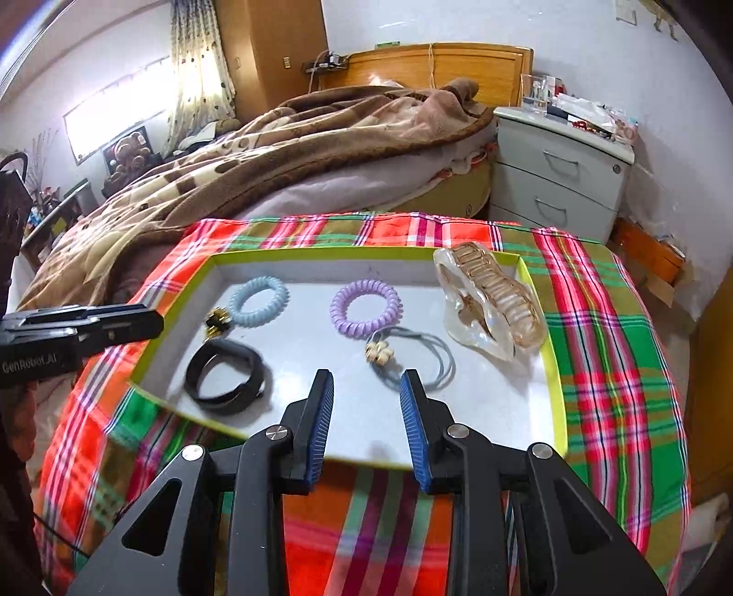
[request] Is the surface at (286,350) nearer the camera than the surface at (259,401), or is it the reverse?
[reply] surface at (259,401)
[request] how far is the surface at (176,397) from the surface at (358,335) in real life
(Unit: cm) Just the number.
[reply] 15.0
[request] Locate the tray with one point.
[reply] (553,383)
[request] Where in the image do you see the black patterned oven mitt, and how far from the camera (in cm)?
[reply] No black patterned oven mitt visible
